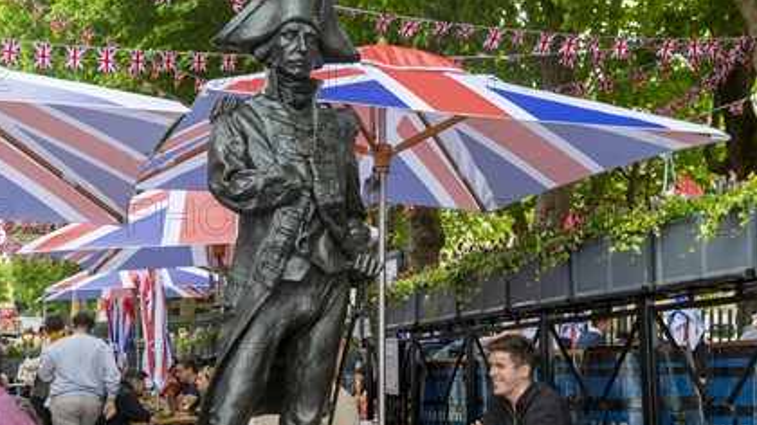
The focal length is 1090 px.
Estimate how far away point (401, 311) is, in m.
9.98
